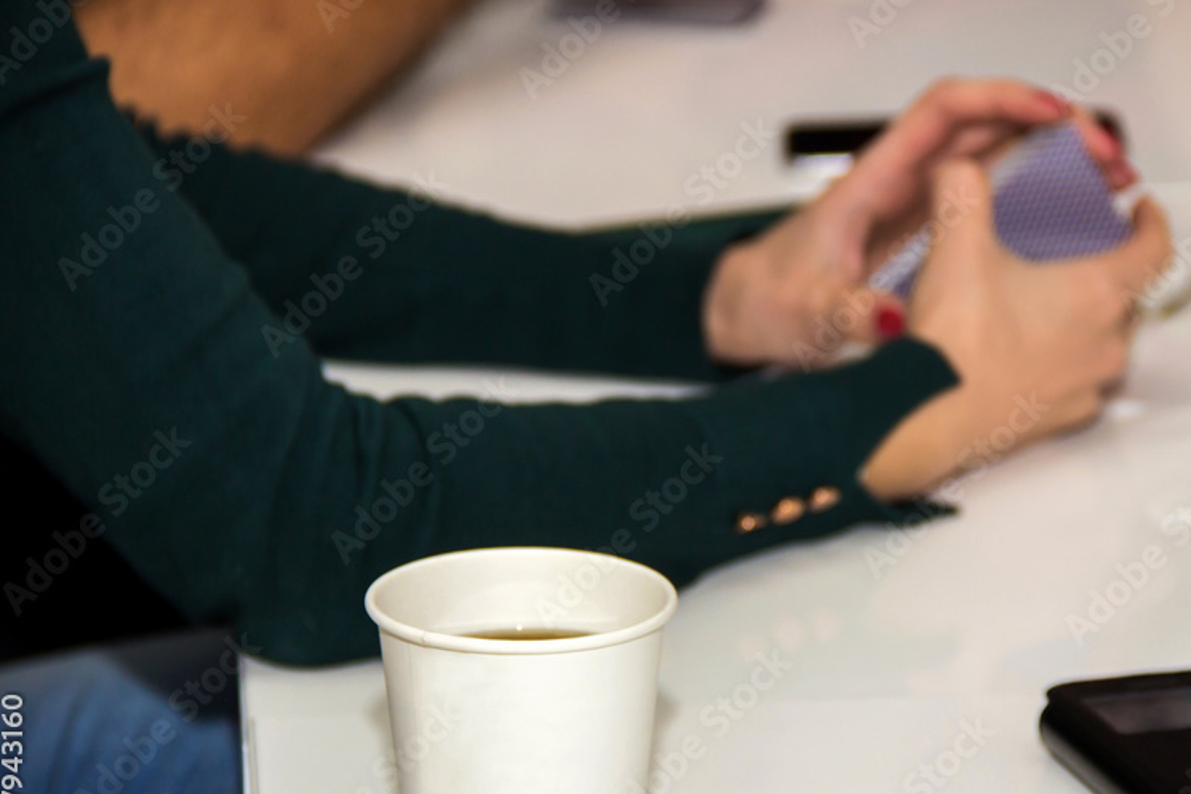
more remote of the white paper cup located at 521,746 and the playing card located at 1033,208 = the playing card
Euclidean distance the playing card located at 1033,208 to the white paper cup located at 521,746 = 371 millimeters
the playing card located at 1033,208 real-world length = 86 millimeters
